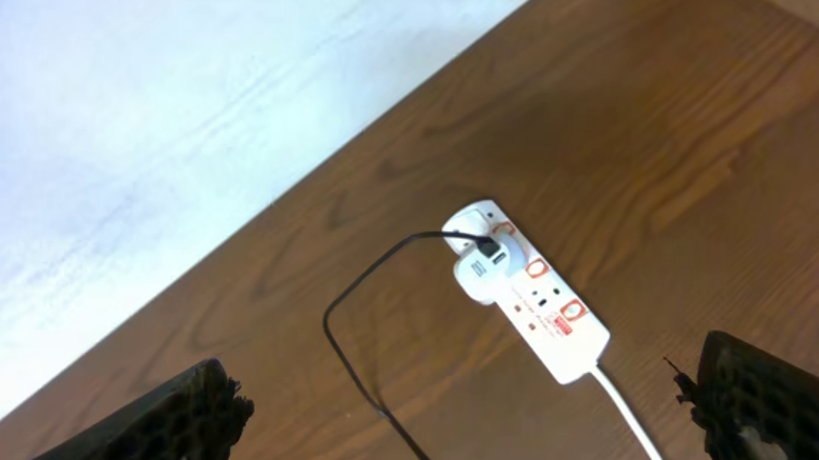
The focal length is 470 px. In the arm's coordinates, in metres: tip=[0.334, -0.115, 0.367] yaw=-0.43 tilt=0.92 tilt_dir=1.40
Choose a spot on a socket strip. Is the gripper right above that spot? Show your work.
Socket strip: at (562, 330)
Spot straight below the gripper: (584, 432)
Gap right in the image ≈ -0.009 m
Gap up in the image ≈ 0.087 m
Image right, in the arm's axes = (cos(yaw), sin(yaw)) = (cos(-0.43), sin(-0.43)) = (0.909, -0.417)
Image up, in the arm's axes = (-sin(yaw), cos(yaw)) = (0.417, 0.909)
Move = gap right * image right + gap up * image up = -0.009 * (0.909, -0.417) + 0.087 * (0.417, 0.909) = (0.028, 0.083) m
New position = tip + move = (0.334, -0.115) + (0.028, 0.083) = (0.362, -0.032) m
Distance to move = sqrt(0.028^2 + 0.083^2) = 0.088 m
Lined up (within 0.02 m)? 0.088 >= 0.02, so no
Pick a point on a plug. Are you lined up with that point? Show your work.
Plug: at (492, 262)
Spot straight below the gripper: (584, 432)
Gap right in the image ≈ -0.065 m
Gap up in the image ≈ 0.149 m
Image right, in the arm's axes = (cos(yaw), sin(yaw)) = (cos(-0.43), sin(-0.43)) = (0.909, -0.417)
Image up, in the arm's axes = (-sin(yaw), cos(yaw)) = (0.417, 0.909)
Move = gap right * image right + gap up * image up = -0.065 * (0.909, -0.417) + 0.149 * (0.417, 0.909) = (0.003, 0.163) m
New position = tip + move = (0.334, -0.115) + (0.003, 0.163) = (0.337, 0.048) m
Distance to move = sqrt(0.003^2 + 0.163^2) = 0.163 m
Lined up (within 0.02 m)? 0.163 >= 0.02, so no
